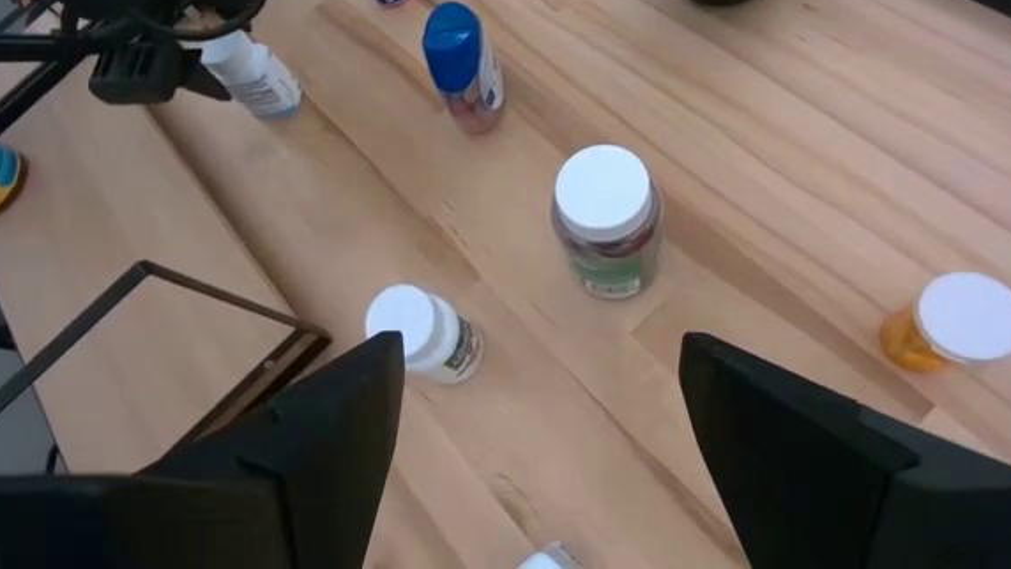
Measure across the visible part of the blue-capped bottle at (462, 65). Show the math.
Real span ≈ 9.9 cm
Endpoints: (438, 7), (490, 129)
Span in the image = sqrt((490 - 438)^2 + (129 - 7)^2) = 133 px
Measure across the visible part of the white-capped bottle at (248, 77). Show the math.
Real span ≈ 4.9 cm
Endpoints: (231, 95), (271, 55)
Span in the image = sqrt((271 - 231)^2 + (95 - 55)^2) = 57 px
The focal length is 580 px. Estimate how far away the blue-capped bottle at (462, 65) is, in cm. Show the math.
Depth = focal length * real span / span in the image = 580 * 9.9 / 133 = 43.2 cm
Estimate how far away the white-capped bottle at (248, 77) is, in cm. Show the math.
Depth = focal length * real span / span in the image = 580 * 4.9 / 57 = 49.9 cm
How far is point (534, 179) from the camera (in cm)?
44.7
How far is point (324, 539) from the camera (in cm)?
7.0
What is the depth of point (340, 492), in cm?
7.4
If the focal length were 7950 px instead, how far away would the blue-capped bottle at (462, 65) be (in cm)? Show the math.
Depth = focal length * real span / span in the image = 7950 * 9.9 / 133 = 591.8 cm
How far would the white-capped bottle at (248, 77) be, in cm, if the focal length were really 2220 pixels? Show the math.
Depth = focal length * real span / span in the image = 2220 * 4.9 / 57 = 190.8 cm
